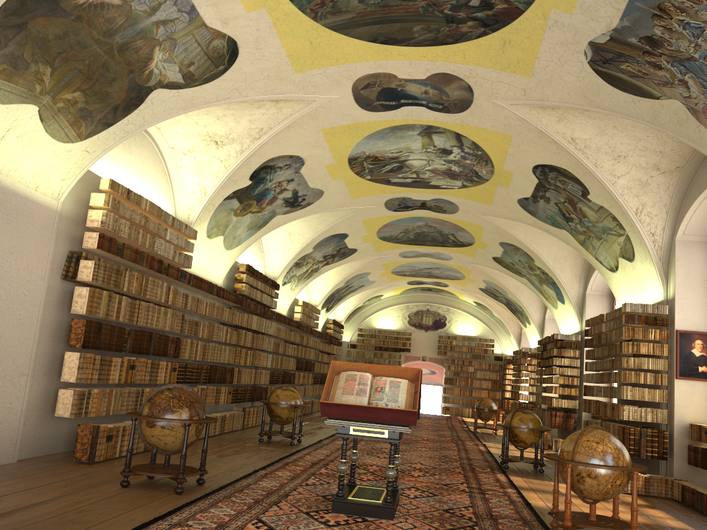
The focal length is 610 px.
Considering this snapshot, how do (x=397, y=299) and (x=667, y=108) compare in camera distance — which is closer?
(x=667, y=108)

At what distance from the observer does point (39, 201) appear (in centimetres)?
964

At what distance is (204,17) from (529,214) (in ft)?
36.9

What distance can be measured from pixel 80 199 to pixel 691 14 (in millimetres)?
9771

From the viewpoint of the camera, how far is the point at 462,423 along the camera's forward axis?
29.9 metres

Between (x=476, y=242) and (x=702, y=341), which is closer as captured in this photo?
(x=702, y=341)

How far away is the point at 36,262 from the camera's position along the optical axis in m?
9.66

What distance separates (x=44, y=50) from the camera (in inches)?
322

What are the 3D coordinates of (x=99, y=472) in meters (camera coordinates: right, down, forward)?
(-3.85, 2.97, 9.30)

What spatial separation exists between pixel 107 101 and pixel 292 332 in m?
15.7

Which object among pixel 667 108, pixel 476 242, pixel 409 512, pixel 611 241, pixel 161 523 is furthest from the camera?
pixel 476 242

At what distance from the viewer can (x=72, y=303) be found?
406 inches

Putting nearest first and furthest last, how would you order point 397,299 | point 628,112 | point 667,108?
1. point 667,108
2. point 628,112
3. point 397,299

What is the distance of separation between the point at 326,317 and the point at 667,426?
2214 cm

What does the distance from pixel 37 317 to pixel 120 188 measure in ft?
8.67

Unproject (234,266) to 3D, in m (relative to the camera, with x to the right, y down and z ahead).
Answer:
(-3.71, -0.33, 19.08)

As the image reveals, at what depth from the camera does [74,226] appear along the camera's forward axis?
35.2 feet

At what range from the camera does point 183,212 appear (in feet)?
48.1

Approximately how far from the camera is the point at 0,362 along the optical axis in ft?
29.6

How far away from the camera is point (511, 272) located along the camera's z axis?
82.0 ft

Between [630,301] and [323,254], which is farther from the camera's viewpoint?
[323,254]

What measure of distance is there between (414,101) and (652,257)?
6.11 metres

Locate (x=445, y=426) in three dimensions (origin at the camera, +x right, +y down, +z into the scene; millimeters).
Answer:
(4026, 6507, 26739)
